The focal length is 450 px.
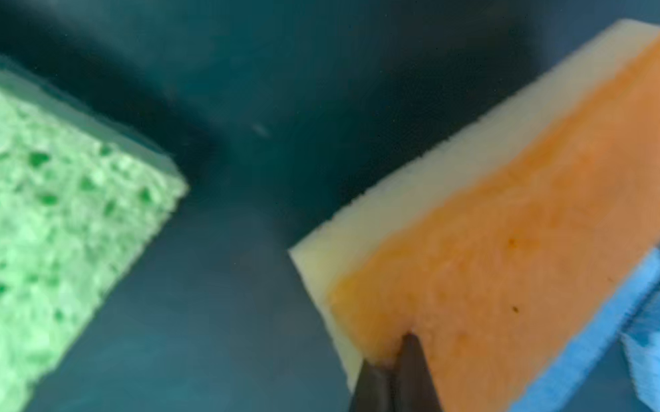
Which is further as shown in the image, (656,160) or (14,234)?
(656,160)

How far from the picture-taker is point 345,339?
0.303 feet

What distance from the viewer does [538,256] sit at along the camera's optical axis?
0.11m

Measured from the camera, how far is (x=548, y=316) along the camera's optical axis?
0.404 ft

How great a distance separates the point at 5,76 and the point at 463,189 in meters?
0.09

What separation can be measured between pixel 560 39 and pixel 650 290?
167 millimetres

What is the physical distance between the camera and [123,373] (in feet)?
0.42

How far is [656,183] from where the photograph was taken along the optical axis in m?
0.13

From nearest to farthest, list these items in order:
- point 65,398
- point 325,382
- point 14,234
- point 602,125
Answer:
point 14,234, point 602,125, point 65,398, point 325,382

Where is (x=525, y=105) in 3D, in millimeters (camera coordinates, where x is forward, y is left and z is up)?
(108, -50, 24)

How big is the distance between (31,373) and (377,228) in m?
0.07

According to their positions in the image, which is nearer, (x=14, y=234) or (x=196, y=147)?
(x=14, y=234)

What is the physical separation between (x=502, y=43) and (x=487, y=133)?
4.0cm

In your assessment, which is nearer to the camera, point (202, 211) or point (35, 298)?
point (35, 298)

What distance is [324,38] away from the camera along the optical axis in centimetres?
10.7

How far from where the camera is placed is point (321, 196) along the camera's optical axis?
12.8cm

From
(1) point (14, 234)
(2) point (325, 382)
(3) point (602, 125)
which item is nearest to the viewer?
(1) point (14, 234)

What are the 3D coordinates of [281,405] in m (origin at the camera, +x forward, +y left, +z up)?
(0.157, 0.013, -0.055)

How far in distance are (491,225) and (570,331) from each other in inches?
2.19

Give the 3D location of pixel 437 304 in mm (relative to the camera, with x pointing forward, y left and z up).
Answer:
(99, -23, -19)

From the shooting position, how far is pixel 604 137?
106mm

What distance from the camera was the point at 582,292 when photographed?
128mm
